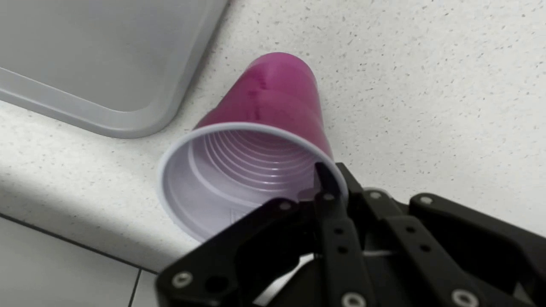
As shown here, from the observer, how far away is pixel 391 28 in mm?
256

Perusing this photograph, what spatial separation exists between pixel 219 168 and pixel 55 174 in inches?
9.48

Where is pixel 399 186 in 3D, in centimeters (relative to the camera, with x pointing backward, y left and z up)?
(-37.5, -14.9, -4.4)

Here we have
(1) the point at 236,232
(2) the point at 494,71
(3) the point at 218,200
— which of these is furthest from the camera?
(2) the point at 494,71

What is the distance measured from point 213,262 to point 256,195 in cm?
11.2

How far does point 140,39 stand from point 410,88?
239 mm

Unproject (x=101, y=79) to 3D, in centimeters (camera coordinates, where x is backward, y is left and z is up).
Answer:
(-26.6, 14.9, 6.1)

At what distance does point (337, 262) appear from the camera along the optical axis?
0.268 feet

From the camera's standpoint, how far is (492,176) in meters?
0.372

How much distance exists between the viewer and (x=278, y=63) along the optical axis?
236mm

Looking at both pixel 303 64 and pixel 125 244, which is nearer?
pixel 303 64

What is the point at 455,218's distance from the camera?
0.110 metres

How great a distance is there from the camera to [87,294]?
0.379 meters

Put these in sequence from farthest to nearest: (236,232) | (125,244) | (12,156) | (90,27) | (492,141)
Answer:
1. (125,244)
2. (492,141)
3. (12,156)
4. (90,27)
5. (236,232)

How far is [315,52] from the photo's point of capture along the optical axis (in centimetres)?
26.4

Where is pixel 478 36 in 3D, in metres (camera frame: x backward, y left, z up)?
(-0.264, -0.172, 0.097)

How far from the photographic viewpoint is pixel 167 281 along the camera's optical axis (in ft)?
0.271

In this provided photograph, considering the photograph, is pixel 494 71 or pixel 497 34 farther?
pixel 494 71

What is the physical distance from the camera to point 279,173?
0.210 metres

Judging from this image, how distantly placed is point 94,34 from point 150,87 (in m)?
0.056

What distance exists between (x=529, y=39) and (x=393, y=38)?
121 mm

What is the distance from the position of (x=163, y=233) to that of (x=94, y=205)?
0.288 ft

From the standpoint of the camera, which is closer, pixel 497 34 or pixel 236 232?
pixel 236 232
